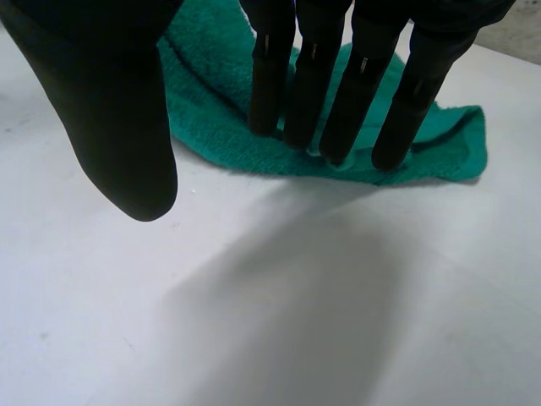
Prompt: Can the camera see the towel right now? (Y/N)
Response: Y

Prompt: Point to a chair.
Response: I can't see the chair here.

